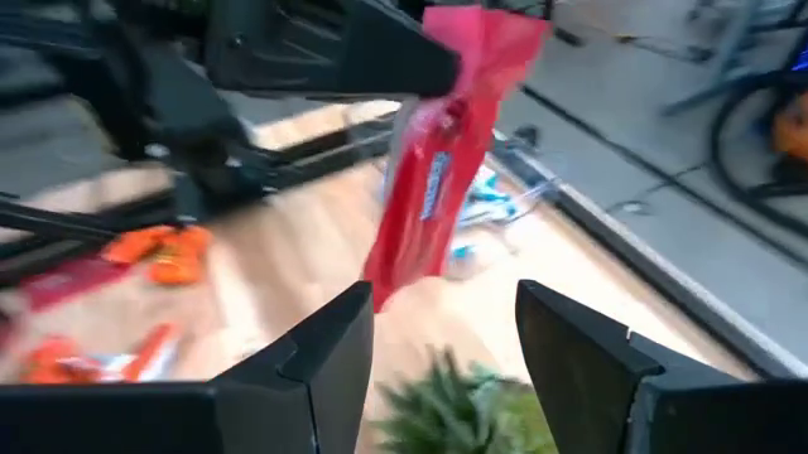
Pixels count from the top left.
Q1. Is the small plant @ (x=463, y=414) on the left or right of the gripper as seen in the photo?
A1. right

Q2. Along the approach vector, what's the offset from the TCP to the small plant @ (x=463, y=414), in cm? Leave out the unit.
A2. 10.5

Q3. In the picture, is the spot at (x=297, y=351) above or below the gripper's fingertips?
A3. below

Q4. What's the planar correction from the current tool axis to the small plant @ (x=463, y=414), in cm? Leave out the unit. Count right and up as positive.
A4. [2.2, -14.7]

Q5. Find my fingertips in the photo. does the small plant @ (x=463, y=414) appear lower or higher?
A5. lower

